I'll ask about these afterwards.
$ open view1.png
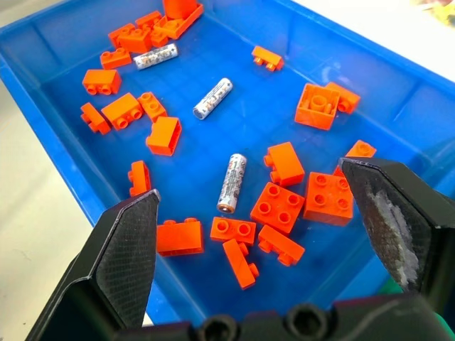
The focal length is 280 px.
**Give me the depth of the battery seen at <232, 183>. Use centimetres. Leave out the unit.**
20.7

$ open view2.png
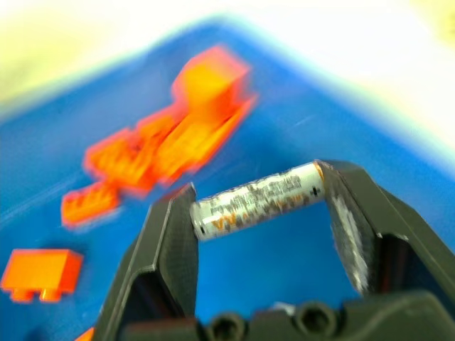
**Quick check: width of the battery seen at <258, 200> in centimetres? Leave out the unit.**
1.4

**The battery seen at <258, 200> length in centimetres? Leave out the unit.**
4.6

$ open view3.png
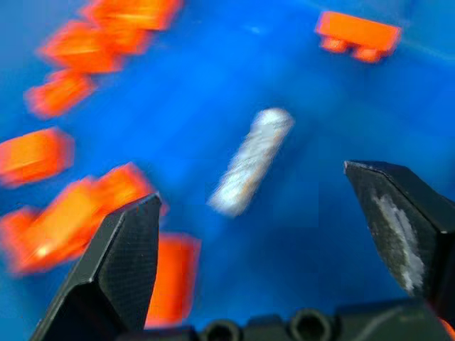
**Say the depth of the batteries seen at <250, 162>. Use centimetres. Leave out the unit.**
14.8

